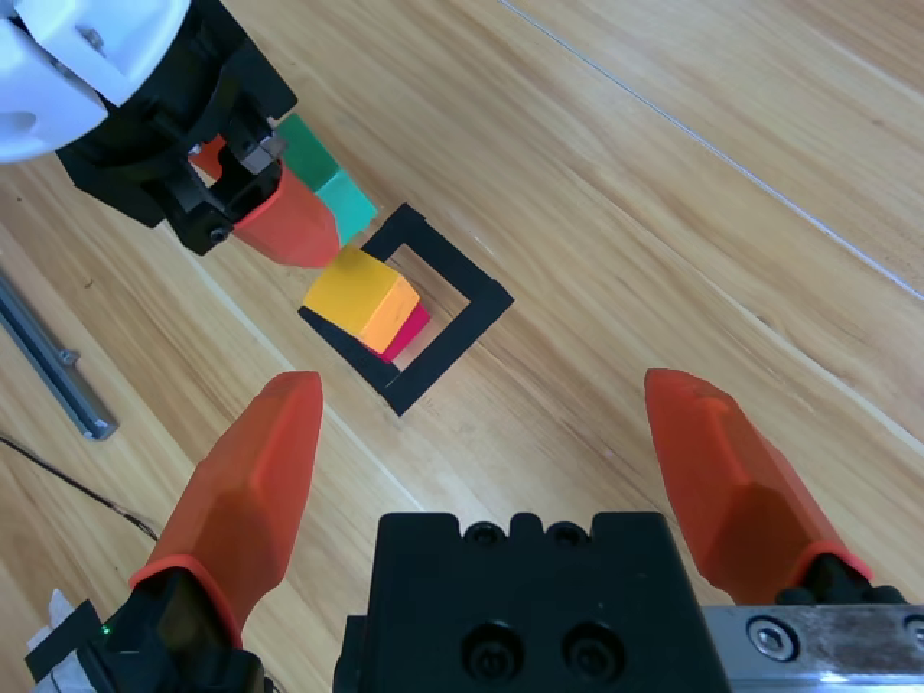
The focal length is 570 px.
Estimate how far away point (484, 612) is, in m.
0.068
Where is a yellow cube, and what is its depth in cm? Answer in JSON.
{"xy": [361, 295], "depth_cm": 28.3}
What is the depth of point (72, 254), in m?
0.417
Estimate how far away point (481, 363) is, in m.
0.350
